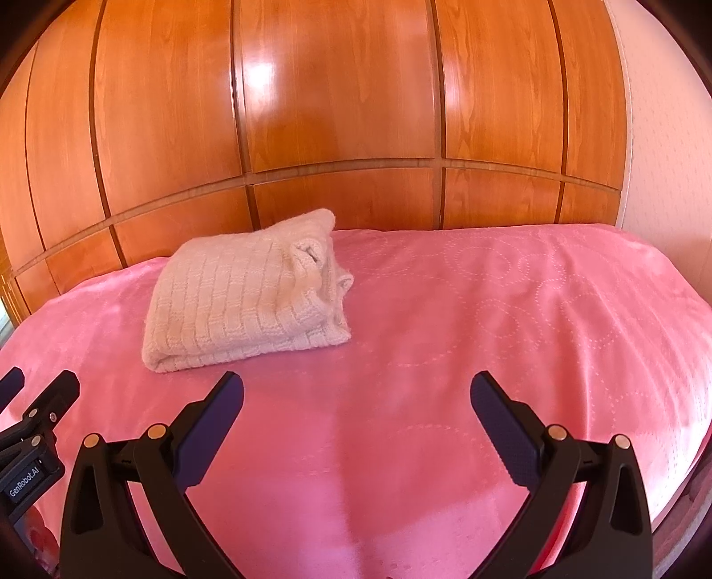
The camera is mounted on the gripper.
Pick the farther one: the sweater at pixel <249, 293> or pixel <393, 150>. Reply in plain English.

Pixel <393, 150> sits farther back.

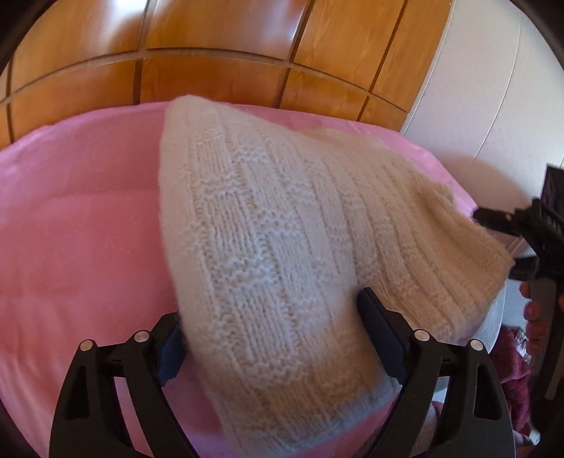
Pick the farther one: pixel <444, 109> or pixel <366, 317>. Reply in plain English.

Pixel <444, 109> sits farther back.

